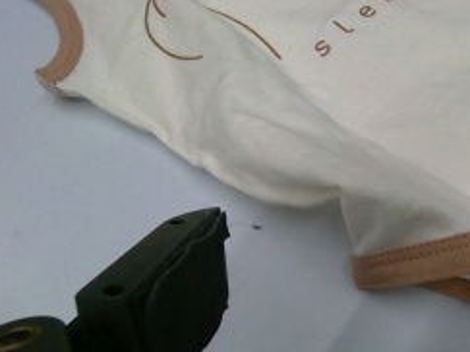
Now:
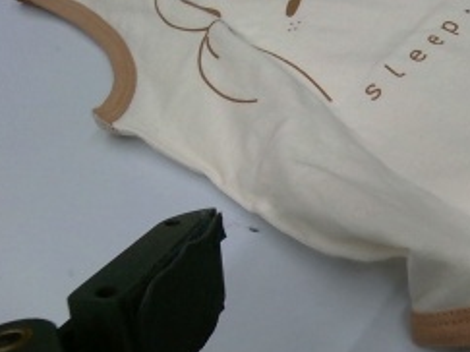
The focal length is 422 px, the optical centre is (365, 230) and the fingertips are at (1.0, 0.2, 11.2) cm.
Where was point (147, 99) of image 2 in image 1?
[94, 60]
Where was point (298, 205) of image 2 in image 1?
[240, 154]
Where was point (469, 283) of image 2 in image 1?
[401, 220]
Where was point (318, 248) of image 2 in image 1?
[260, 197]
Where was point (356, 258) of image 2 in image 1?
[296, 203]
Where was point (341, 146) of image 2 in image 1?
[286, 98]
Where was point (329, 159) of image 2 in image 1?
[272, 110]
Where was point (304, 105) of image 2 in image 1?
[250, 60]
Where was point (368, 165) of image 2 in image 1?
[314, 117]
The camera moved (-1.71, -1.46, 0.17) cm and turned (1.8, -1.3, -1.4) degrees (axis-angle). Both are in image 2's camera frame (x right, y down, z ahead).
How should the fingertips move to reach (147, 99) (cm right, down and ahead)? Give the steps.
In image 1: (94, 60)
Lens distortion: small
Corrected for the turn = (94, 60) rotated by (-1.8, 1.3, 1.4) degrees = (114, 71)
Parallax in x = 114 − 147 = -33 px
Pixels from centre = 114 − 365 = -251 px
Depth = (focal length × move right − pixels from centre × move ahead) ÷ parallax = (422 × (-1.71) − (-251) × 0.17) ÷ (-33) = (-721.62 − (-42.67)) ÷ (-33) = -678.95 ÷ (-33) = 20.6 cm
Right of the camera ≈ -10.8 cm
Down from the camera ≈ -6.5 cm
From the fingertips = (right, down, depth) − fingertips = (-10.8, -6.5, 20.6) − (1.0, 0.2, 11.2) = (-11.8, -6.7, 9.4) cm
Between the fingers? no
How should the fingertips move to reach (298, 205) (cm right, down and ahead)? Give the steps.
In image 1: (240, 154)
Lens distortion: small
Corrected for the turn = (240, 154) rotated by (-1.8, 1.3, 1.4) degrees = (253, 165)
Parallax in x = 253 − 298 = -45 px
Pixels from centre = 253 − 365 = -112 px
Depth = (focal length × move right − pixels from centre × move ahead) ÷ parallax = (422 × (-1.71) − (-112) × 0.17) ÷ (-45) = (-721.62 − (-19.04)) ÷ (-45) = -702.58 ÷ (-45) = 15.6 cm
Right of the camera = (x − centre x) × depth ÷ focal length = (298 − 365) × 15.6 ÷ 422 = -2.5 cm
Down from the camera = (y − centre y) × depth ÷ focal length = (205 − 230) × 15.6 ÷ 422 = -0.9 cm
From the fingertips = (right, down, depth) − fingertips = (-2.5, -0.9, 15.6) − (1.0, 0.2, 11.2) = (-3.5, -1.1, 4.4) cm
Between the fingers? no
